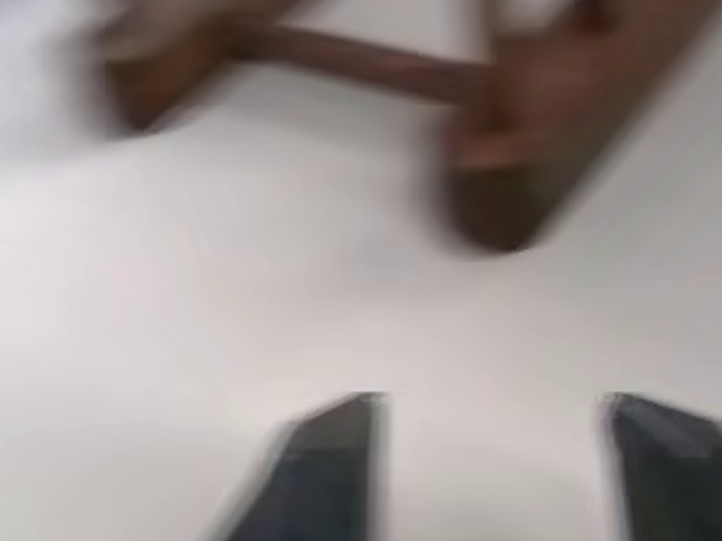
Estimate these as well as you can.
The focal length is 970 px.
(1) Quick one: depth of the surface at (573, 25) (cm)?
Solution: 20.9 centimeters
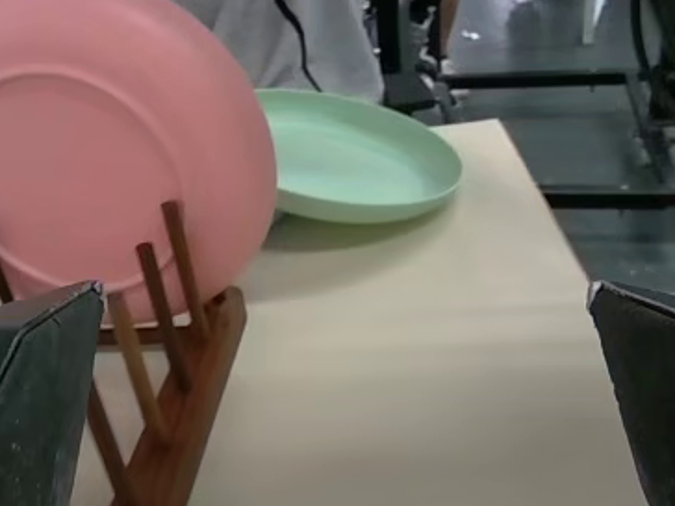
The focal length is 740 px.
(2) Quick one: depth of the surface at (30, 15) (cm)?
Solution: 31.2 centimeters
